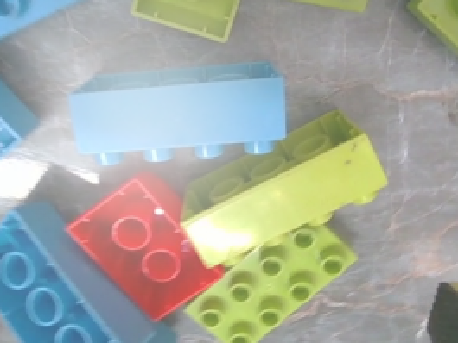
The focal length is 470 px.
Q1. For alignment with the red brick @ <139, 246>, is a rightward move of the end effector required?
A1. No

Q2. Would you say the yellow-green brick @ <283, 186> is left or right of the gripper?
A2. Right

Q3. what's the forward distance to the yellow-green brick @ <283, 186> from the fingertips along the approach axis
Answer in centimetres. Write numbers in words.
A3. Five centimetres

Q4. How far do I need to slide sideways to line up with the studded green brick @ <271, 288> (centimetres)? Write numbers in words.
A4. Right two centimetres

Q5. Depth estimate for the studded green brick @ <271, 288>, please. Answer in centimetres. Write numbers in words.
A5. Eighteen centimetres

